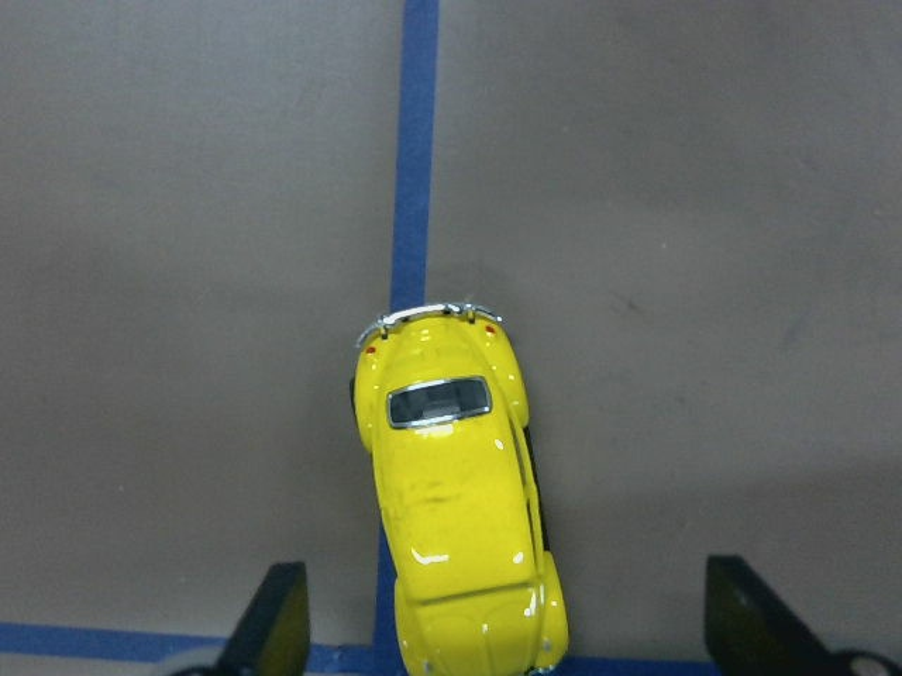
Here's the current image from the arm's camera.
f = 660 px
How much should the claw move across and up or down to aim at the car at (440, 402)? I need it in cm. left: 1.5 cm, up: 4.0 cm
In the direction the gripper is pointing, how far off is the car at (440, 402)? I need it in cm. 1.1 cm
